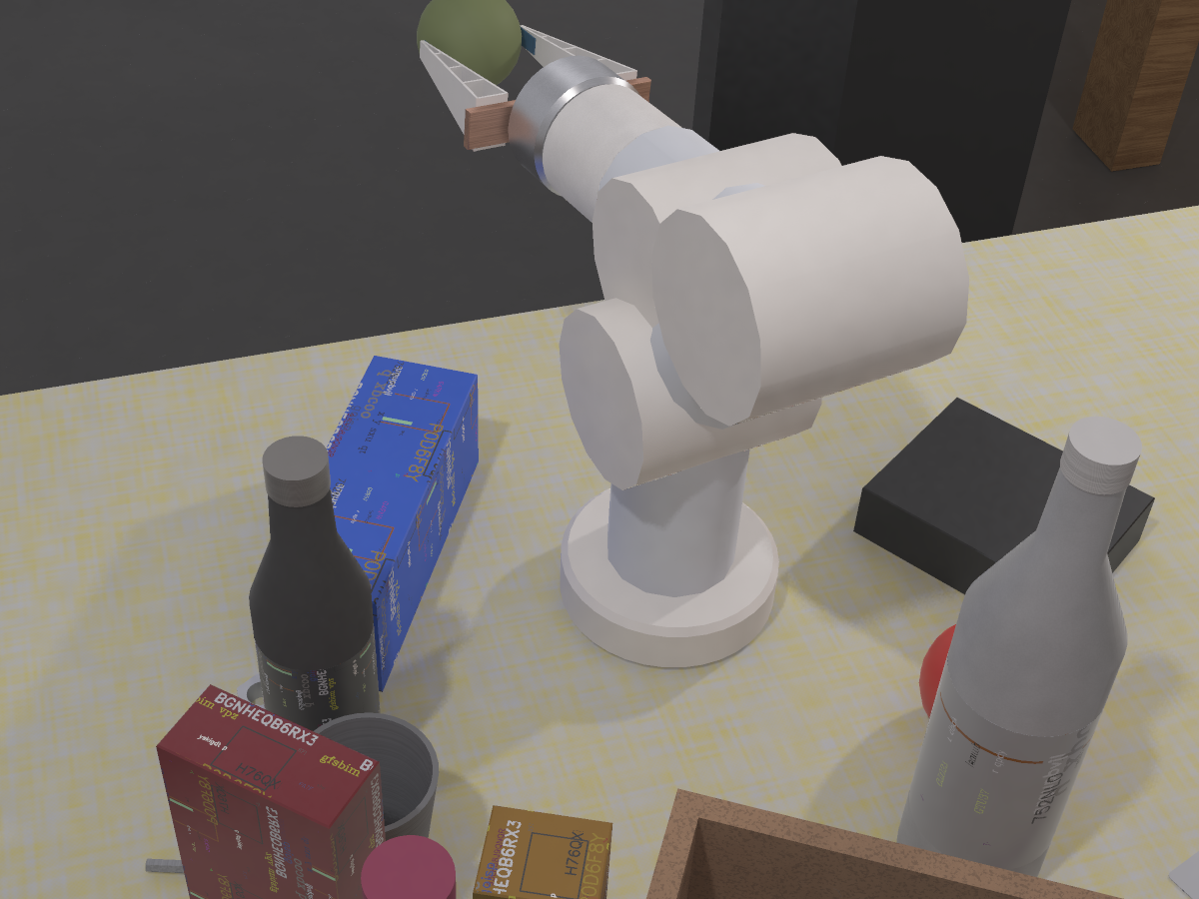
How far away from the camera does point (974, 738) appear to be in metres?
0.800

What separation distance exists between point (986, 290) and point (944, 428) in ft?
0.711

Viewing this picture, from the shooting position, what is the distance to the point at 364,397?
104.2 cm

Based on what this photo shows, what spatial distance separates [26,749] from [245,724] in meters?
0.256

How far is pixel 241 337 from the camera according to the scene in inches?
92.14

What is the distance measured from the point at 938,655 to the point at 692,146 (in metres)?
0.310

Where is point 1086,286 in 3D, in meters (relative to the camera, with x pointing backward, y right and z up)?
(-1.285, 0.369, 0.124)

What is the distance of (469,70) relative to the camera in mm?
1013

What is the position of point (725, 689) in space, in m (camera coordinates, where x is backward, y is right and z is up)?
(-0.985, 0.073, -0.140)

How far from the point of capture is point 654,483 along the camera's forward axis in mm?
931

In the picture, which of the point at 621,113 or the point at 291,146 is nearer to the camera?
the point at 621,113

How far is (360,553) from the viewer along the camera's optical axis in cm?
94.6

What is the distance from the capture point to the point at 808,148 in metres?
0.876

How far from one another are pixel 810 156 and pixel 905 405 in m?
0.344

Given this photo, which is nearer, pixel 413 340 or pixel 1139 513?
pixel 1139 513

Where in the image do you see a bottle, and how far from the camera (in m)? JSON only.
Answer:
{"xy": [1028, 671], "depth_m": 0.757}

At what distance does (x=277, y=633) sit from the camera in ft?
2.695

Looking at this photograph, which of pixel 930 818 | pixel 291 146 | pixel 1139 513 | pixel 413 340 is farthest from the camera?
pixel 291 146
